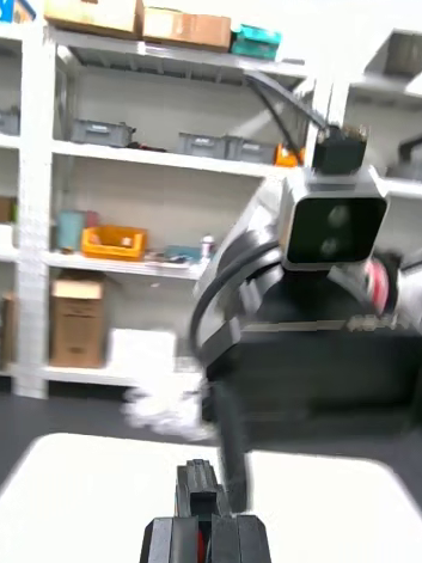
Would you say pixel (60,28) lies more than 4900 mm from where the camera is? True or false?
false
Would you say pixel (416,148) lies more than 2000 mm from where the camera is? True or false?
true
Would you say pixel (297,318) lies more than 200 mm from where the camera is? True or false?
true
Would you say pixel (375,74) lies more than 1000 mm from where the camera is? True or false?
true
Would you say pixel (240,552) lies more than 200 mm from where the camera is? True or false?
false
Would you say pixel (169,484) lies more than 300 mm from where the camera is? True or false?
true
